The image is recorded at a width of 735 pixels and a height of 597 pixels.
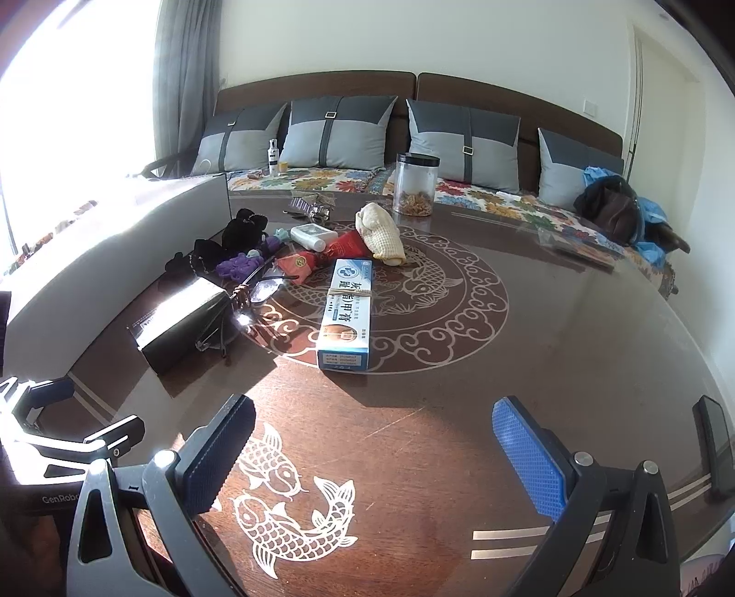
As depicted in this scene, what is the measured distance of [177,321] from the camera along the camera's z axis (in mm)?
206

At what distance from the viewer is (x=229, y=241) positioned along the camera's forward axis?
350mm

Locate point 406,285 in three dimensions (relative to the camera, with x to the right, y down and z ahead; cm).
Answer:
(4.0, -3.4, 32.7)

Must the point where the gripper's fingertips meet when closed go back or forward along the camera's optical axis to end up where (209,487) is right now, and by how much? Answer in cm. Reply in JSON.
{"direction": "back", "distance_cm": 6.4}

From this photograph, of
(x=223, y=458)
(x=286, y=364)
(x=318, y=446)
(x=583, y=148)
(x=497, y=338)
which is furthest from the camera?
(x=583, y=148)

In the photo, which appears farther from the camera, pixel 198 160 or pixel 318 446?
pixel 198 160

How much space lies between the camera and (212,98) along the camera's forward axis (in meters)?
1.259

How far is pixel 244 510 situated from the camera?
0.428 ft

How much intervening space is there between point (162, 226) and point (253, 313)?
0.706 feet

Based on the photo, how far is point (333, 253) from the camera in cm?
33.9

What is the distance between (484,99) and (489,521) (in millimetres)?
1636

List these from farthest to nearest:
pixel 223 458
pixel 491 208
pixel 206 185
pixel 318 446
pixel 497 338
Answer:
pixel 491 208
pixel 206 185
pixel 497 338
pixel 318 446
pixel 223 458

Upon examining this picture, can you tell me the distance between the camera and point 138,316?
0.845 ft

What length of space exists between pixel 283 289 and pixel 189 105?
6.296 ft

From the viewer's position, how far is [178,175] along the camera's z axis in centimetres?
132.9

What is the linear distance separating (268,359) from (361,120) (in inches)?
51.98

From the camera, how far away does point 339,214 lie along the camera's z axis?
1.684 ft

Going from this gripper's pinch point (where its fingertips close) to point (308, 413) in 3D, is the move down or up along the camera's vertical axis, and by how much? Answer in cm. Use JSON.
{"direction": "down", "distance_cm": 3.4}

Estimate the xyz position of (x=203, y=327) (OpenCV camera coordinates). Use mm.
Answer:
(-154, 11, 227)

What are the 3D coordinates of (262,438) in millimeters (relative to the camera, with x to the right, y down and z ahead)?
(-76, 85, 173)

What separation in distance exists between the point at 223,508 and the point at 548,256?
1.856ft

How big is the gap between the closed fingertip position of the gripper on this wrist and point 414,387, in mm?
95

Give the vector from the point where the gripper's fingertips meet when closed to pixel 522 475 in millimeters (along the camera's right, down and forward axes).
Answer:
(51, 19, -53)

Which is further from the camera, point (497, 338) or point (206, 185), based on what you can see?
point (206, 185)

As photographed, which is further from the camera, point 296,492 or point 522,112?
point 522,112

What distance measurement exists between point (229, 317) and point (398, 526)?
0.225 m

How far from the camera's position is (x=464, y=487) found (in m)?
0.152
